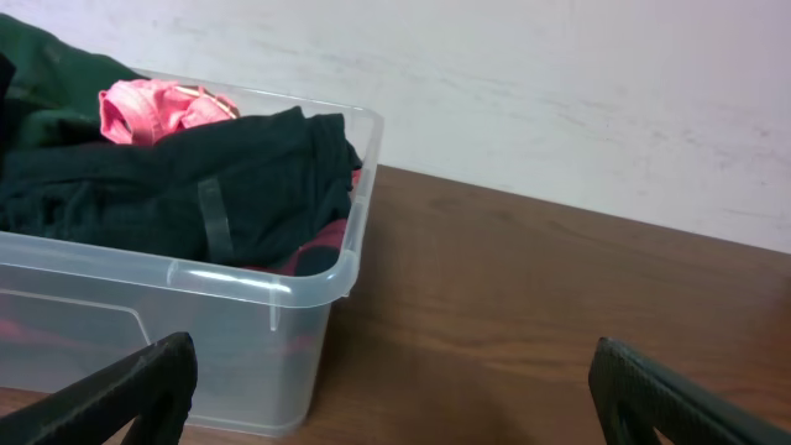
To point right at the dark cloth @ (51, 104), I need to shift 27.8 cm to the left and 2.3 cm up.
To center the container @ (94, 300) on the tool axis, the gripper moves 13.5 cm to the left and 3.7 cm down.
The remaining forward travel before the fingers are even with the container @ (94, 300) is 7.6 cm.
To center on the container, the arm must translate left.
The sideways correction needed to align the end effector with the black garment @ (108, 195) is 16.3 cm to the left.
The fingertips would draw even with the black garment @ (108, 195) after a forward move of 14.0 cm.
